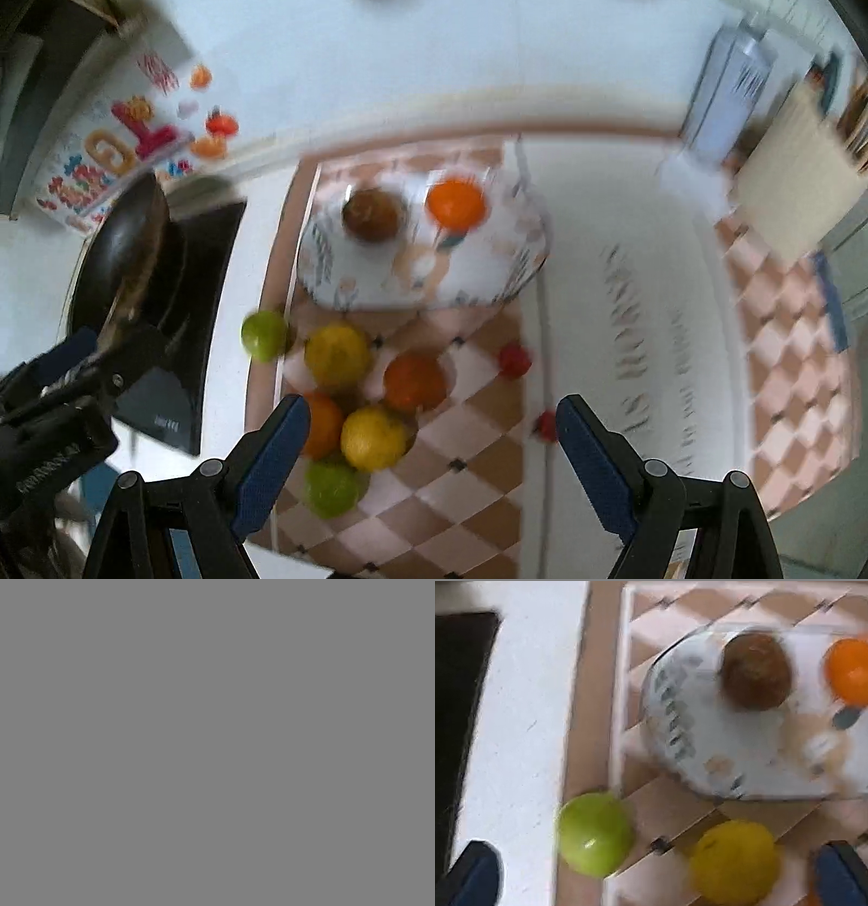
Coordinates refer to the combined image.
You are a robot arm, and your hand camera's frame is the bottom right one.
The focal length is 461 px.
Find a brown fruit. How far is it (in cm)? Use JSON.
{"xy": [755, 680], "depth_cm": 34.4}
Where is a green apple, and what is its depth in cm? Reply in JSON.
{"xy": [595, 834], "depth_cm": 30.2}
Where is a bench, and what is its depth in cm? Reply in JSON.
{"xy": [518, 689], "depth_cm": 41.4}
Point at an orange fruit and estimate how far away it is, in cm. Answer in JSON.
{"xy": [858, 672], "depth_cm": 34.6}
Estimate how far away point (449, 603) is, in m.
0.475
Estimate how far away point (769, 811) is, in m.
0.351
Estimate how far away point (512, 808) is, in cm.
36.2
